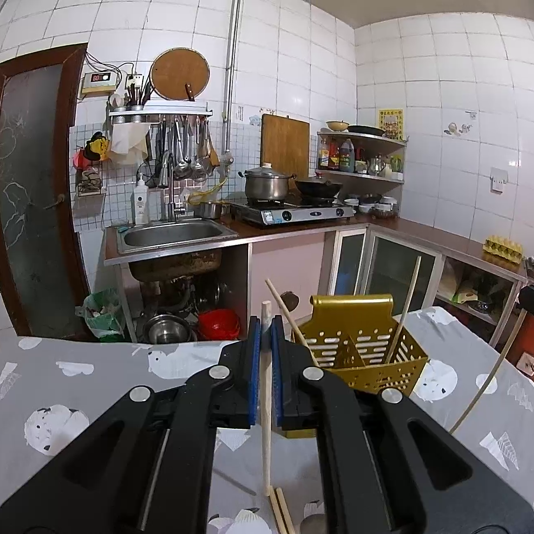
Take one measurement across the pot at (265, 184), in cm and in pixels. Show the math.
True span ≈ 22.5 cm
Edge pixels: (245, 181), (287, 181)
Apparent span = 287 − 245 = 42 px
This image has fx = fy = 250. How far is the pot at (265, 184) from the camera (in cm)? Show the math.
Depth = focal length × true span ÷ apparent span = 250 × 22.5 ÷ 42 = 133.9 cm
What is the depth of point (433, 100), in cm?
137.0
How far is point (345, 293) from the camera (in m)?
1.697
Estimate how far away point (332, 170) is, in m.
1.873
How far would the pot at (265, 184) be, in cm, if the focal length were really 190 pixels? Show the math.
Depth = focal length × true span ÷ apparent span = 190 × 22.5 ÷ 42 = 101.8 cm
